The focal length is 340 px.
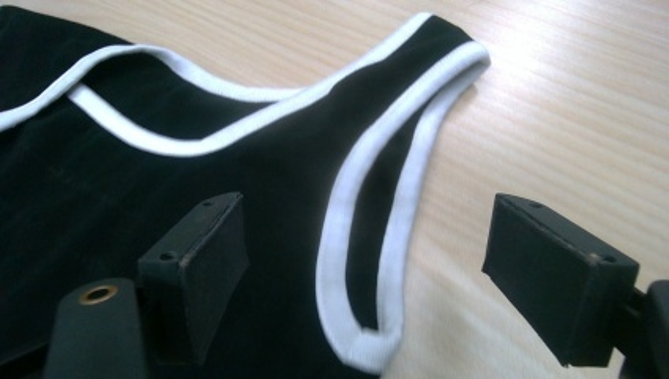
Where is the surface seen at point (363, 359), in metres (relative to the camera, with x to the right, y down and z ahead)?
(0.010, 0.059, 0.118)

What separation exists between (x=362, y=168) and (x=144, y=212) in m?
0.097

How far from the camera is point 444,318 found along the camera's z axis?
127 mm

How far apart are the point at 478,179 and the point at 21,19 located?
269mm

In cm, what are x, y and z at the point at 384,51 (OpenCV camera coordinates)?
(2.8, -7.6, 18.9)

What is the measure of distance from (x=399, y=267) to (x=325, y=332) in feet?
0.122

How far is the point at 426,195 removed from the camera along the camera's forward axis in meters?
0.152

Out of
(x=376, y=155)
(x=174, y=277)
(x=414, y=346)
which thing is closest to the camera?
(x=174, y=277)

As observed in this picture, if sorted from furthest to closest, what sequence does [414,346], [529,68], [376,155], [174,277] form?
1. [529,68]
2. [376,155]
3. [414,346]
4. [174,277]

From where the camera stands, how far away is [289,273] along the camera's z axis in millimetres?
134

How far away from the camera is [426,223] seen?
0.475 ft

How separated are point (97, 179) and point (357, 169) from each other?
120 mm

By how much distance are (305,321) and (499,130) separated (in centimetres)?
12.7

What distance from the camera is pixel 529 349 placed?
12.1cm

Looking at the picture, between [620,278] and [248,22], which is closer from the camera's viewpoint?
[620,278]

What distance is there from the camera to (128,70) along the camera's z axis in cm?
19.1

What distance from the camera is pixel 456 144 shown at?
0.165 metres

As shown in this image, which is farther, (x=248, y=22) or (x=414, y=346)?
(x=248, y=22)

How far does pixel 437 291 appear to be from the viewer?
131mm

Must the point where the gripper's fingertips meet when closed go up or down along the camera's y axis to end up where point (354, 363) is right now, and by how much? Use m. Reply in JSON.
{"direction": "down", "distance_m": 0.054}

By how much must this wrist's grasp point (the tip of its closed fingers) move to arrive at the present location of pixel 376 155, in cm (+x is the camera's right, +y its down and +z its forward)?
(1.0, -2.2, 4.3)

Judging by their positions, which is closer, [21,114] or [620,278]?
[620,278]

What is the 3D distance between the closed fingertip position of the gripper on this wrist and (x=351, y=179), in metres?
0.038

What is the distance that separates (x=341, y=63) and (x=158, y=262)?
16.1 centimetres

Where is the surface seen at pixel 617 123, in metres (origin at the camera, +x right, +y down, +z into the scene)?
(0.140, -0.032, 0.168)

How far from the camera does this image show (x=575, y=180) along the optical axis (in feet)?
0.503

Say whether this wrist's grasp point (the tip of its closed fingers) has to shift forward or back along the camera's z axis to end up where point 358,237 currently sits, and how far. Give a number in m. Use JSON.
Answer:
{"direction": "forward", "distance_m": 0.027}
